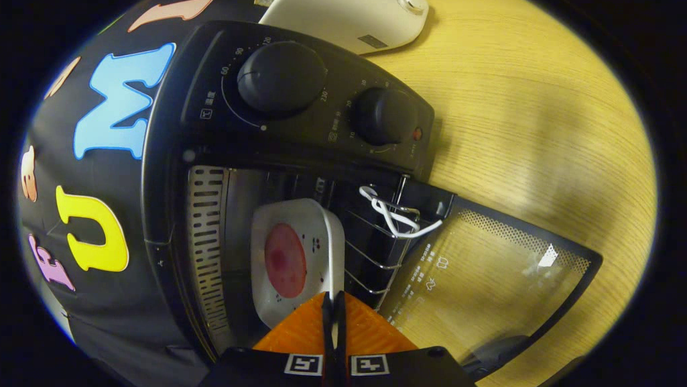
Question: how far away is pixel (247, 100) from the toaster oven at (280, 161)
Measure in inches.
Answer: 1.5 in

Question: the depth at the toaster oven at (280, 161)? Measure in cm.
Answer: 9.8 cm

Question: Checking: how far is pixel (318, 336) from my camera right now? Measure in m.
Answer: 0.083 m

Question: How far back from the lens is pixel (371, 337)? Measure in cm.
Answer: 8.0 cm

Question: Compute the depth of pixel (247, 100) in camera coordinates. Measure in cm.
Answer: 7.6 cm

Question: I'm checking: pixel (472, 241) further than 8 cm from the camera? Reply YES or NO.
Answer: YES

